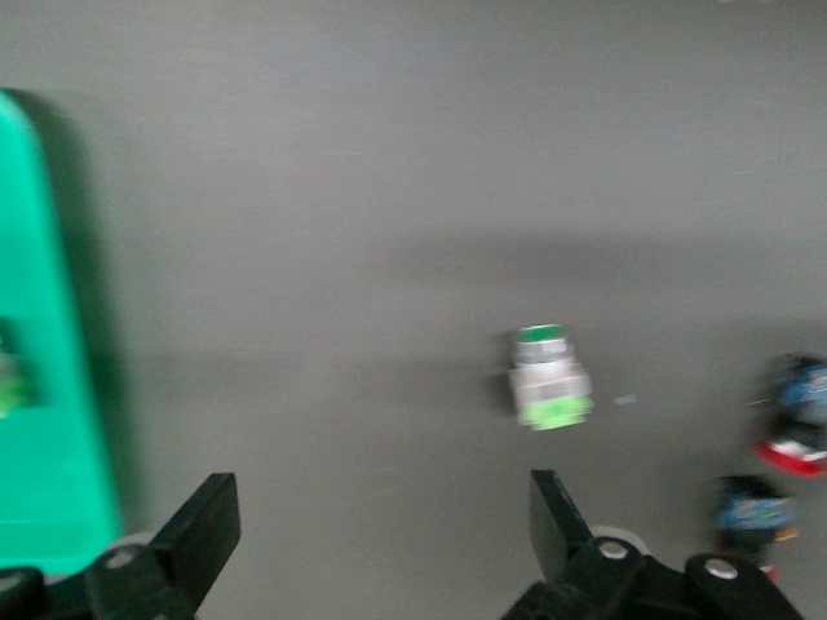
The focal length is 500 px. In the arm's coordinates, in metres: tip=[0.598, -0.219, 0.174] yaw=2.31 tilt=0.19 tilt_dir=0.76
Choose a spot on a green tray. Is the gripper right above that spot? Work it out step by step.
Green tray: at (39, 386)
Going straight down, the gripper lands at: (400, 334)
Gap right in the picture ≈ -0.250 m
Gap up in the picture ≈ -0.034 m
Picture right, in the arm's axes = (cos(yaw), sin(yaw)) = (cos(2.31), sin(2.31)) = (-0.674, 0.739)
Picture up, in the arm's axes = (-sin(yaw), cos(yaw)) = (-0.739, -0.674)
Move = gap right × picture right + gap up × picture up = -0.250 × (-0.674, 0.739) + (-0.034) × (-0.739, -0.674) = (0.194, -0.162) m
Target = tip + move = (0.598, -0.219) + (0.194, -0.162) = (0.792, -0.381) m
Distance to move = √(0.194² + (-0.162)²) = 0.253 m
Lined up (within 0.02 m)? 0.253 ≥ 0.02, so no
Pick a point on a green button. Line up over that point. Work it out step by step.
Green button: at (549, 379)
Going straight down, the gripper lands at: (400, 334)
Gap right in the picture ≈ 0.095 m
Gap up in the picture ≈ -0.023 m
Picture right, in the arm's axes = (cos(yaw), sin(yaw)) = (cos(2.31), sin(2.31)) = (-0.674, 0.739)
Picture up, in the arm's axes = (-sin(yaw), cos(yaw)) = (-0.739, -0.674)
Move = gap right × picture right + gap up × picture up = 0.095 × (-0.674, 0.739) + (-0.023) × (-0.739, -0.674) = (-0.047, 0.086) m
Target = tip + move = (0.598, -0.219) + (-0.047, 0.086) = (0.551, -0.133) m
Distance to move = √((-0.047)² + 0.086²) = 0.098 m
Lined up already (within 0.02 m)? 0.098 ≥ 0.02, so no
